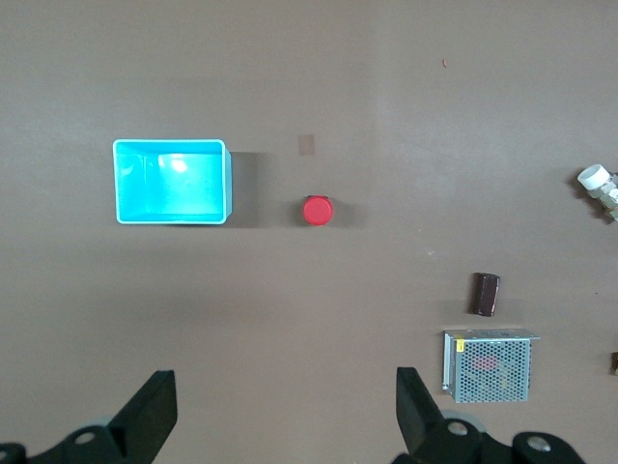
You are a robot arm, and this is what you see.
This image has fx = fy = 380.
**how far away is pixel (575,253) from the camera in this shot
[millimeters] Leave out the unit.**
567

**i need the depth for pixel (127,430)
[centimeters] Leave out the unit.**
11.3

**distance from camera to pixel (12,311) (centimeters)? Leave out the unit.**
57.0

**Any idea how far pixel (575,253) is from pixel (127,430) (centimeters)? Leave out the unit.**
64.6

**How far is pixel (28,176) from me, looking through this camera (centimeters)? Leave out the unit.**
54.8

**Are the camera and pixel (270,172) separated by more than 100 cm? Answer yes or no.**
no

